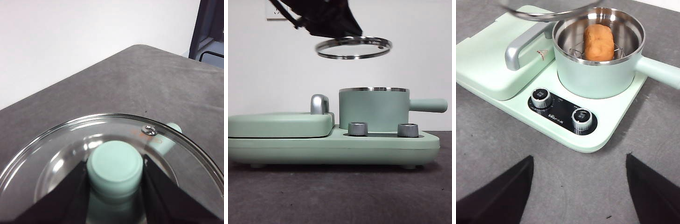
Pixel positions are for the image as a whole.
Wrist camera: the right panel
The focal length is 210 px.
- At what distance from the camera does the spot at (514, 52) appear?
- I'd say 0.366 meters.
- At what distance from the camera does the orange-brown potato at pixel (599, 42) appear?
- I'd say 0.346 meters.
- At what distance from the camera does the spot at (591, 78) appear?
- I'd say 0.337 meters.
